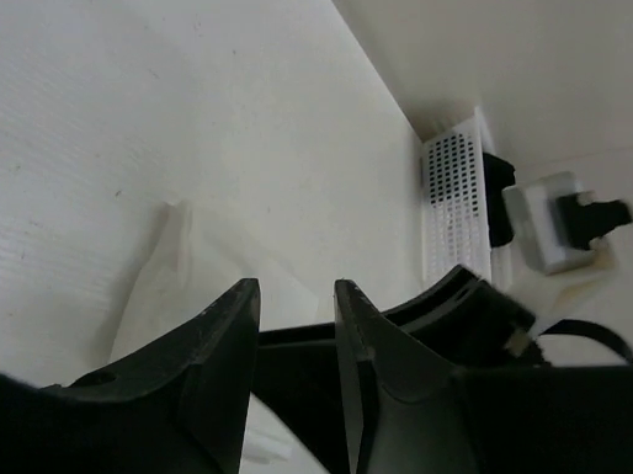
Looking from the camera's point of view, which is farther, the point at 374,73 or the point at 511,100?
the point at 511,100

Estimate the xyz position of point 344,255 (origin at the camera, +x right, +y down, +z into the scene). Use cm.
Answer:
(2.9, 1.9, 50.9)

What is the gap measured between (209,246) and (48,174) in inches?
4.63

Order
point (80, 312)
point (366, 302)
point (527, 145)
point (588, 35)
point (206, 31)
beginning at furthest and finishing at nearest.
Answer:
point (527, 145) > point (588, 35) > point (206, 31) > point (80, 312) > point (366, 302)

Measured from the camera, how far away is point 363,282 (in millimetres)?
546

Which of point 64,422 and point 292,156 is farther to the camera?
point 292,156

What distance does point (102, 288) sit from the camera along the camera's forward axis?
250 mm

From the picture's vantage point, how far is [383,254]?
0.611 metres

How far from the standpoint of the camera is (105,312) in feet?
0.815

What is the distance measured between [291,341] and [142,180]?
0.135 m

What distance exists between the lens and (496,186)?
0.870 meters

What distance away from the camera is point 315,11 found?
20.80 inches

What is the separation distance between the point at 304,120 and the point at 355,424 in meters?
0.406

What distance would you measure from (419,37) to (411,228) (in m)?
0.270

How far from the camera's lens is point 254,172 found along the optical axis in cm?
38.3

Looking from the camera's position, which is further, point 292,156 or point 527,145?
point 527,145

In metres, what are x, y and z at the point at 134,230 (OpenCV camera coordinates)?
(-0.104, -0.004, 0.272)

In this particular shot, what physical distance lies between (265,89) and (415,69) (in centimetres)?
37.6

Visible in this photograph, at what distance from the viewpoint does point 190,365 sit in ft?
0.266

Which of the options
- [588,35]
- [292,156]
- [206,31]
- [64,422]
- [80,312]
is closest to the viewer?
[64,422]

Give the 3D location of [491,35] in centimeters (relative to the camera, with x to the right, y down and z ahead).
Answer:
(23.5, -27.1, 64.2)

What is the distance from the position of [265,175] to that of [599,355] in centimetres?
67.1

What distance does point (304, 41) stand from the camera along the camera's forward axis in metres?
0.494
